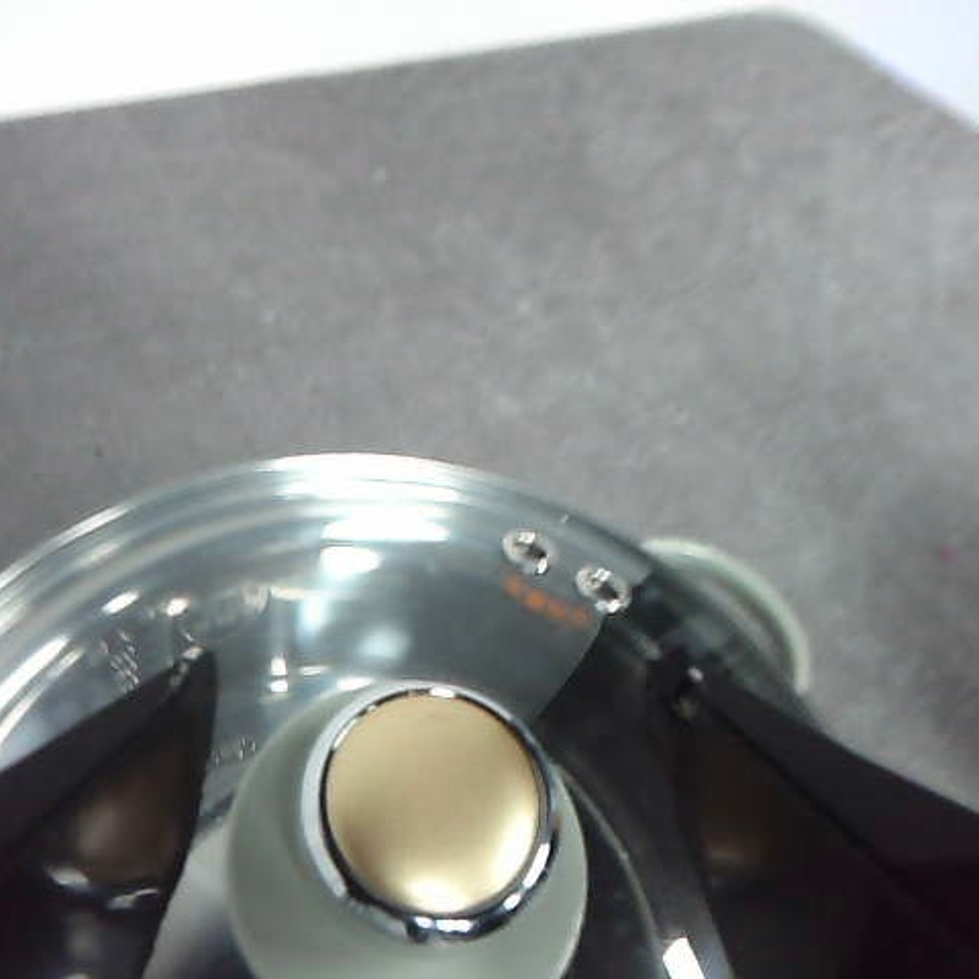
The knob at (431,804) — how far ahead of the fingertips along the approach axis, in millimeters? The knob at (431,804) is 17 mm ahead.
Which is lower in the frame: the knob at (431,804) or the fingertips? The knob at (431,804) is lower in the frame.
